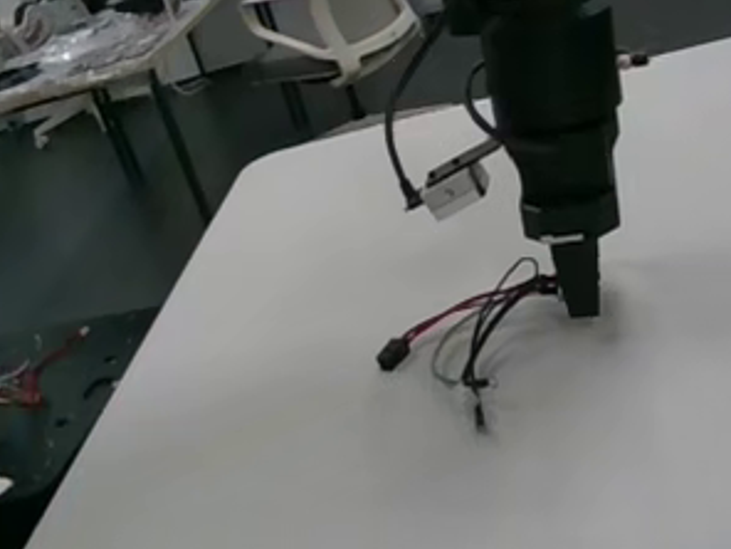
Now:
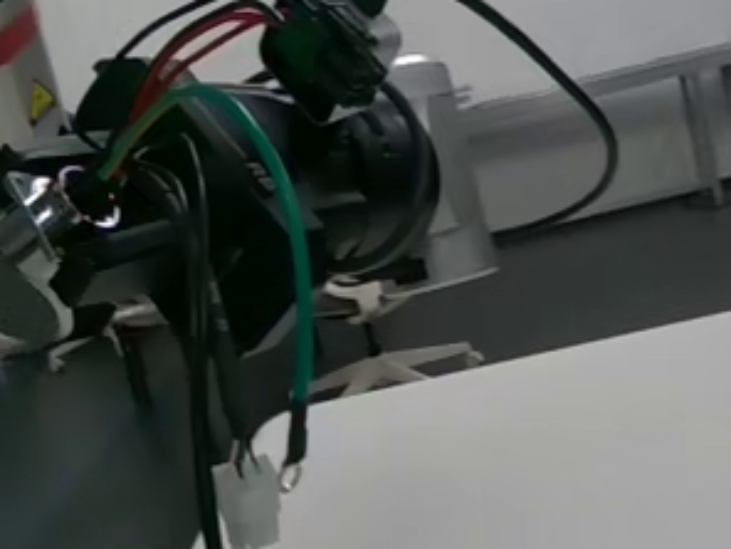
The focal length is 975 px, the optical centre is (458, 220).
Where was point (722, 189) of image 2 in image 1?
out of view
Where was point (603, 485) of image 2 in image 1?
hidden
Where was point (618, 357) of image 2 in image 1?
hidden
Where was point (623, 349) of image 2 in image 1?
hidden
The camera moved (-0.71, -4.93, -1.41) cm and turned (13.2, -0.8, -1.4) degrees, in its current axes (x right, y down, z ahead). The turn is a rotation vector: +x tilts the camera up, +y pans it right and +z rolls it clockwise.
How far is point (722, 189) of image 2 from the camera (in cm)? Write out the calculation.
Same point in image 1: out of view, so can't triangulate
Estimated depth ≈ 542.9 cm
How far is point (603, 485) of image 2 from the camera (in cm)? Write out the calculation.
Same point in image 1: hidden, so can't triangulate
Estimated depth ≈ 84.8 cm
